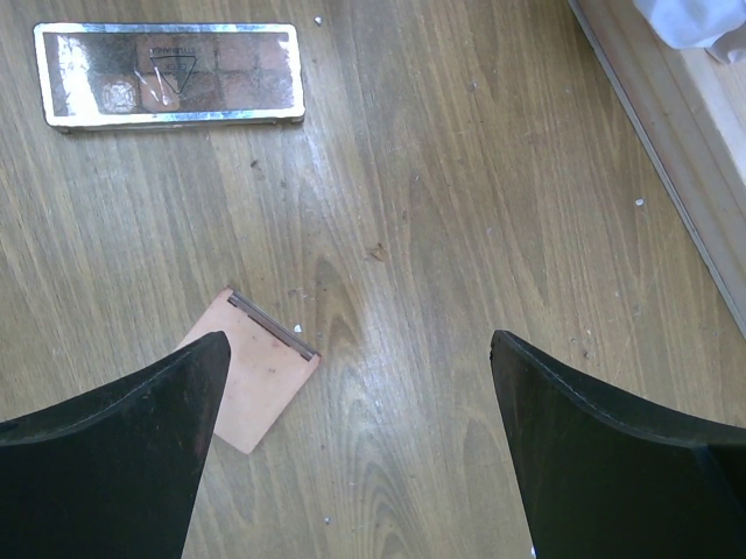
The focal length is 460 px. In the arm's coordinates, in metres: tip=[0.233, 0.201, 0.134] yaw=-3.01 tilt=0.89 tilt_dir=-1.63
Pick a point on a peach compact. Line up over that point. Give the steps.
Peach compact: at (250, 379)
Going straight down, the gripper lands at: (318, 316)
Gap right in the image ~ -0.039 m
Gap up in the image ~ -0.032 m
Image right, in the arm's axes = (cos(yaw), sin(yaw)) = (cos(-3.01), sin(-3.01)) = (-0.991, -0.131)
Image up, in the arm's axes = (-sin(yaw), cos(yaw)) = (0.131, -0.991)
Move = gap right * image right + gap up * image up = -0.039 * (-0.991, -0.131) + (-0.032) * (0.131, -0.991) = (0.034, 0.037) m
New position = tip + move = (0.233, 0.201) + (0.034, 0.037) = (0.267, 0.238) m
Distance to move = sqrt(0.034**2 + 0.037**2) = 0.050 m
Lined up to begin with (within 0.02 m)? 0.050 >= 0.02, so no
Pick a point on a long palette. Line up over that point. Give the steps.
Long palette: at (168, 73)
Going straight down, the gripper lands at: (318, 316)
Gap right in the image ~ -0.079 m
Gap up in the image ~ 0.130 m
Image right, in the arm's axes = (cos(yaw), sin(yaw)) = (cos(-3.01), sin(-3.01)) = (-0.991, -0.131)
Image up, in the arm's axes = (-sin(yaw), cos(yaw)) = (0.131, -0.991)
Move = gap right * image right + gap up * image up = -0.079 * (-0.991, -0.131) + 0.130 * (0.131, -0.991) = (0.095, -0.118) m
New position = tip + move = (0.233, 0.201) + (0.095, -0.118) = (0.328, 0.083) m
Distance to move = sqrt(0.095**2 + (-0.118)**2) = 0.151 m
Lined up to begin with (within 0.02 m)? 0.151 >= 0.02, so no
